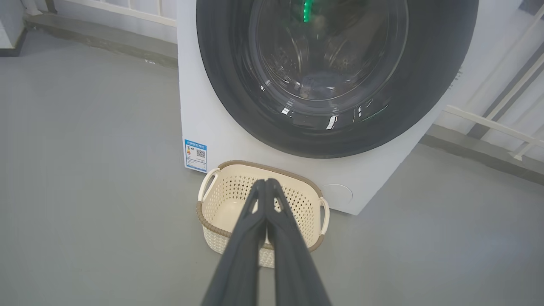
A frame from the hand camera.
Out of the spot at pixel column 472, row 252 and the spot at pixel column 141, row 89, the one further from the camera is the spot at pixel column 141, row 89.
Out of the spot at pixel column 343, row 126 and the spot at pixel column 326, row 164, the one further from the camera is the spot at pixel column 326, row 164.
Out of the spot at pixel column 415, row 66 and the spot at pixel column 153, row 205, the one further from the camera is the spot at pixel column 153, row 205.
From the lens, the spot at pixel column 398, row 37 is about 35.0cm away.
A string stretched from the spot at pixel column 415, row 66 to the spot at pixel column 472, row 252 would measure 70.1cm.
